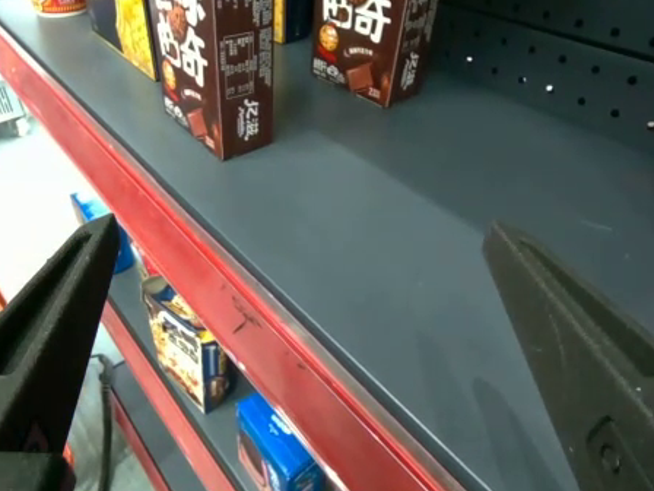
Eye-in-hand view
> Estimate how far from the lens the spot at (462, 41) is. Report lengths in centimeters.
approximately 44.7cm
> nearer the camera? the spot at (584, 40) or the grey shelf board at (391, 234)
the grey shelf board at (391, 234)
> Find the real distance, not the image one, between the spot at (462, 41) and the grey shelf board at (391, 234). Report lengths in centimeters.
approximately 24.9cm
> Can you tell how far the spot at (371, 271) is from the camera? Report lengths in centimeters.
approximately 27.0cm
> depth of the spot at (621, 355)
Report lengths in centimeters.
approximately 8.6cm
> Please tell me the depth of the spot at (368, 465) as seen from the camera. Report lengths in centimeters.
approximately 21.6cm
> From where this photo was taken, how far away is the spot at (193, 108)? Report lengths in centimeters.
approximately 33.7cm
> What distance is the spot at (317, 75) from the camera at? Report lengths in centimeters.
approximately 44.4cm
